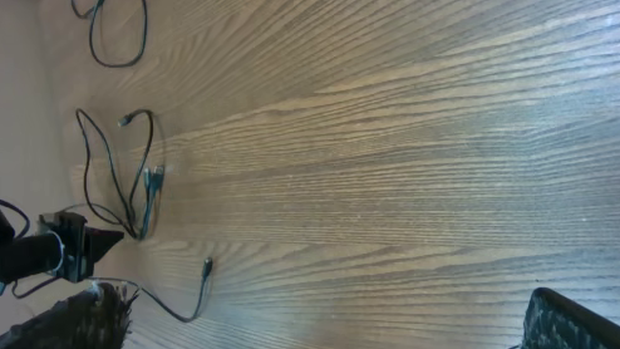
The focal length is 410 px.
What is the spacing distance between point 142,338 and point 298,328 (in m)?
0.453

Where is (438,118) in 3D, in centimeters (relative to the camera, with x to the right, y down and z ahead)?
(10.9, -4.7, 33.8)

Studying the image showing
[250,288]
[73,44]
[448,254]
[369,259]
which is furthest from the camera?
[73,44]

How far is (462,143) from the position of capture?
328 millimetres

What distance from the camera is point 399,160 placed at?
0.370 metres

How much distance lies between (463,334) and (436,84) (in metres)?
0.219

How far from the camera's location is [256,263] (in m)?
0.534

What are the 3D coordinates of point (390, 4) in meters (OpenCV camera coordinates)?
(0.072, -0.150, 0.350)

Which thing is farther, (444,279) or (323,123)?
(323,123)

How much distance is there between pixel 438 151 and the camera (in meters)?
0.343

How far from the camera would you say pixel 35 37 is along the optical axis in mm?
921

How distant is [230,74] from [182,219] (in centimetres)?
25.2

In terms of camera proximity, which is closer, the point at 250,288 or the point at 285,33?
the point at 285,33

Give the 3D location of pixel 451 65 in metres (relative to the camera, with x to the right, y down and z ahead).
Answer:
(0.116, -0.089, 0.323)

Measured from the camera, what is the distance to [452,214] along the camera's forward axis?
1.128 ft

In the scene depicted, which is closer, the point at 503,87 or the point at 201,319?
the point at 503,87

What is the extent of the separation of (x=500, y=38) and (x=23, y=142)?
3.168 ft

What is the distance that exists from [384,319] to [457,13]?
0.963ft

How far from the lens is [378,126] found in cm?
37.9

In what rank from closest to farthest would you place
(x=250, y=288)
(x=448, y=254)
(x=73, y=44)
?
1. (x=448, y=254)
2. (x=250, y=288)
3. (x=73, y=44)

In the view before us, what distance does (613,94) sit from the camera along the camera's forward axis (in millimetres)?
254

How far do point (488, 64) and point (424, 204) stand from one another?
12.9 centimetres

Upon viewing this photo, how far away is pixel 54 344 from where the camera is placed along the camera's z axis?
0.072 m
